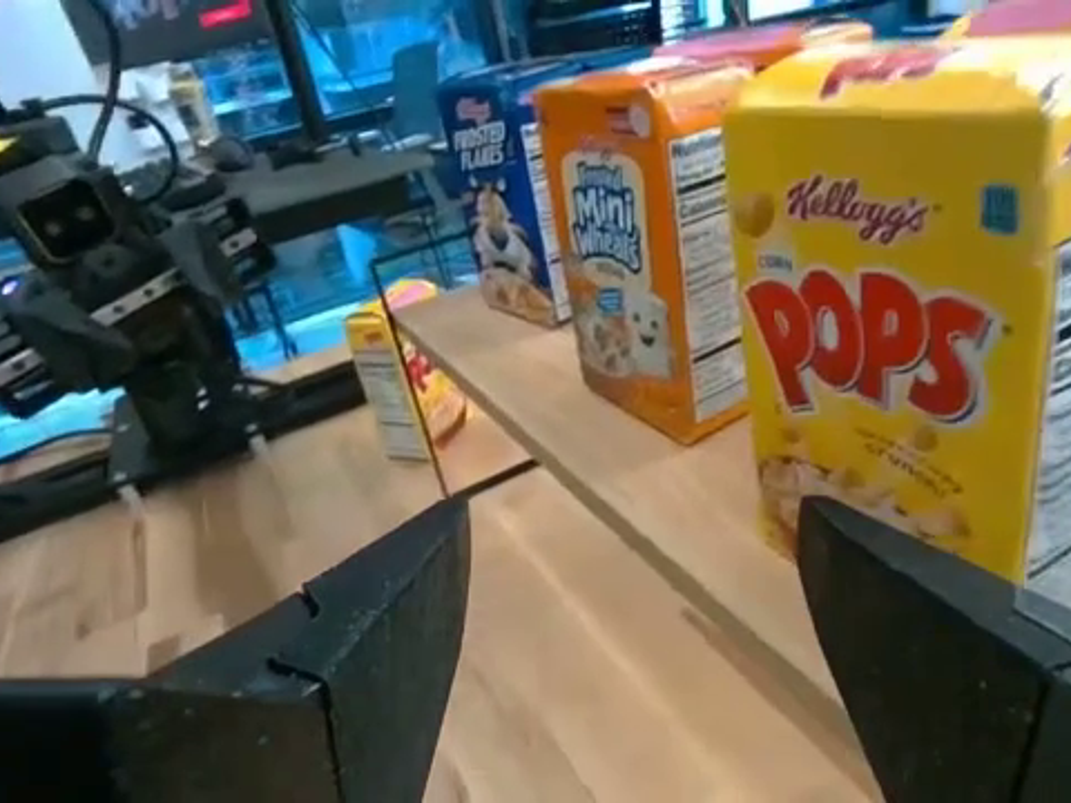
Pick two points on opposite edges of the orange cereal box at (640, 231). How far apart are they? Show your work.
Physical size: about 12.3 cm
Edges: (636, 415), (644, 62)
Size in the image = sqrt((644 - 636)^2 + (415 - 62)^2) = 353 px
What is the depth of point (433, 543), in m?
0.088
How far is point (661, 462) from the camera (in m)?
0.254
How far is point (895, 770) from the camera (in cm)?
8.0
